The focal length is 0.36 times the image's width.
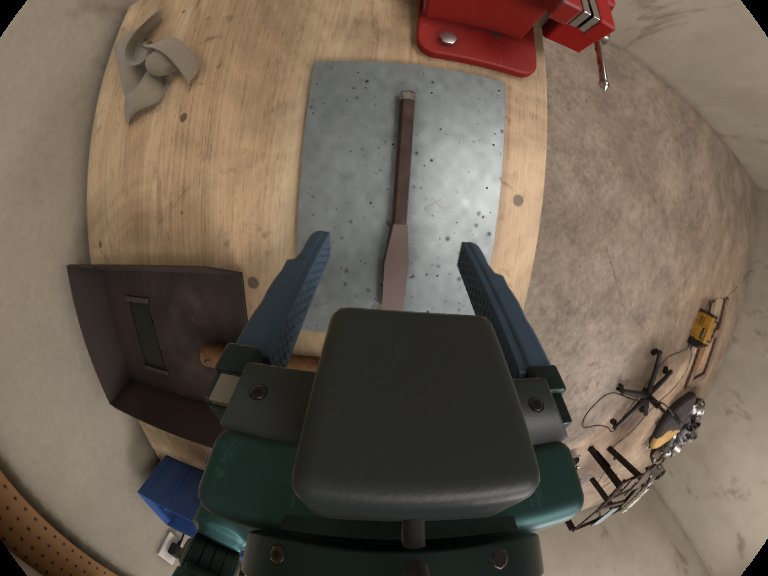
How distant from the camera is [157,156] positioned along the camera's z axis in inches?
9.12

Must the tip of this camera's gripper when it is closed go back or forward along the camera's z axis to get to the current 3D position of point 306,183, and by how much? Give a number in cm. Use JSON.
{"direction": "forward", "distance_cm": 7.1}

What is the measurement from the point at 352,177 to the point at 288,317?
17.9 cm

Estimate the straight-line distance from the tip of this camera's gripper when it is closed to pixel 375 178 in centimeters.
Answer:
10.4

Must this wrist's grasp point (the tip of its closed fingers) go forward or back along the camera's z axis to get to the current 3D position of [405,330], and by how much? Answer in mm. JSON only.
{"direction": "back", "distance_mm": 120}

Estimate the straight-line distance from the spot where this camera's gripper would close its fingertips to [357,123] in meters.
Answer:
0.14

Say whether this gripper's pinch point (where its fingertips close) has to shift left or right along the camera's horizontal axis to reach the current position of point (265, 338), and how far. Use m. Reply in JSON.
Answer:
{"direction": "left", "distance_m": 0.046}

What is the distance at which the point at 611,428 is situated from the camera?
1.55 m

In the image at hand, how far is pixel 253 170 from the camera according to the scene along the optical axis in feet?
0.80

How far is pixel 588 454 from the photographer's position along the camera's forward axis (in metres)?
1.64

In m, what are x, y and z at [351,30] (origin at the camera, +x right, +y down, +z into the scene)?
(-0.034, -0.267, 0.197)

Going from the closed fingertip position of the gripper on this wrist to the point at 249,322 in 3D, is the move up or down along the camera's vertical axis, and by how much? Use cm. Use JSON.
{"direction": "down", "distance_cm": 3.7}

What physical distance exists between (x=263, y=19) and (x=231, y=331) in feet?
1.23

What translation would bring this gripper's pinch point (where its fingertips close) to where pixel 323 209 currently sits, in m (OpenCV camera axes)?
(-0.063, -0.048, 0.079)

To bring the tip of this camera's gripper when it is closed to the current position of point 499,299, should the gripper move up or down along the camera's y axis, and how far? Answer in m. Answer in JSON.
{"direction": "down", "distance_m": 0.029}

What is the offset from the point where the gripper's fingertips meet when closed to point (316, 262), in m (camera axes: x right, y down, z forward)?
(-0.041, 0.012, -0.032)

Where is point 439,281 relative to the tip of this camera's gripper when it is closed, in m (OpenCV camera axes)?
(0.047, 0.018, 0.098)

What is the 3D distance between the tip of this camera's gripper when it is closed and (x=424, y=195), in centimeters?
10.0

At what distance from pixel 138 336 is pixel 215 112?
1.105ft

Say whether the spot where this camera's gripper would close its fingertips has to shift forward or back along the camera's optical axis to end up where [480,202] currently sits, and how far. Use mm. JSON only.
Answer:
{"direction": "forward", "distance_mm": 75}
